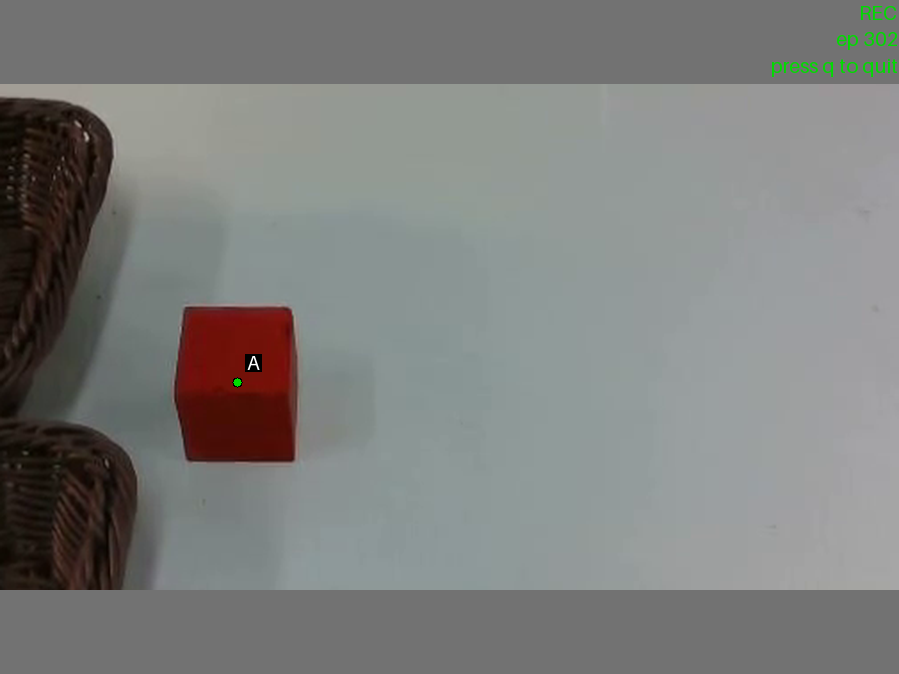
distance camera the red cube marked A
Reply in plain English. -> Seen from the camera, the red cube marked A lies at a depth of 17.6 inches.
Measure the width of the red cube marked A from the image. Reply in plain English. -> In reality, the red cube marked A is 2.0 inches wide.
